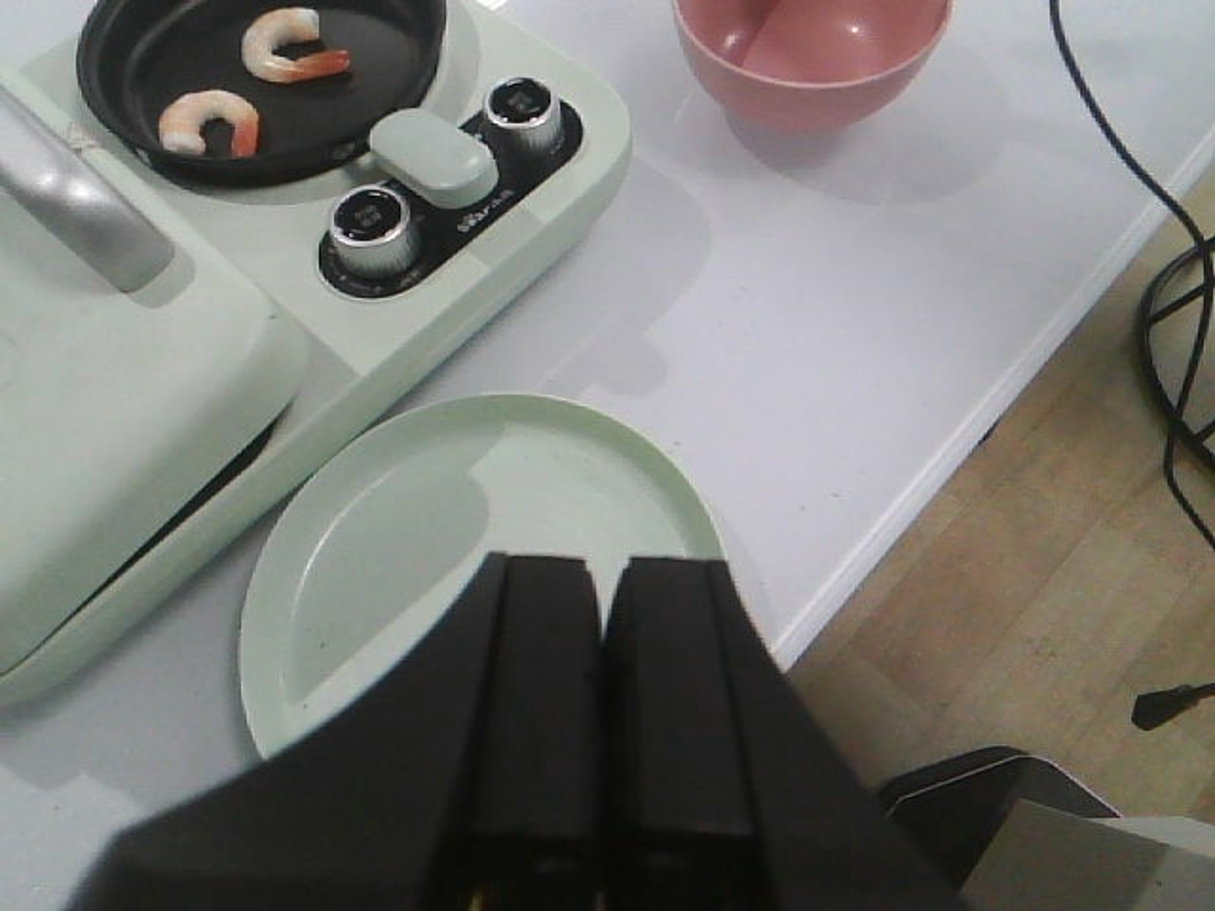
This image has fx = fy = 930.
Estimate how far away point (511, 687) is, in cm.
8.8
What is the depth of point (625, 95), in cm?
50.7
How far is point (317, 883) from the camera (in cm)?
6.0
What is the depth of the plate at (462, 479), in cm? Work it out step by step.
Real size ≈ 17.2 cm
Edges: (242, 623), (657, 449)
Size in the image = sqrt((657 - 242)^2 + (623 - 449)^2) = 450 px
Distance = focal length * real size / size in the image = 930 * 17.2 / 450 = 35.5 cm
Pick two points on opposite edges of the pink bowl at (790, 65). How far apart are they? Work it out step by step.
Real size ≈ 10.6 cm
Edges: (691, 65), (921, 65)
Size in the image = 921 - 691 = 230 px
